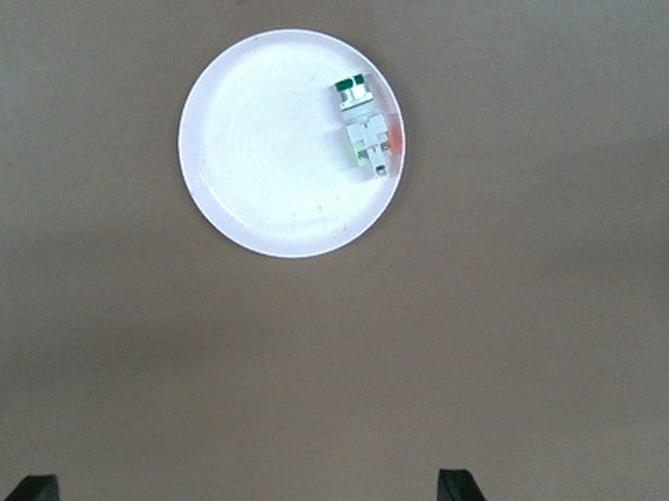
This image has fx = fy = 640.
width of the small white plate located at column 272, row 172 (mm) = 186
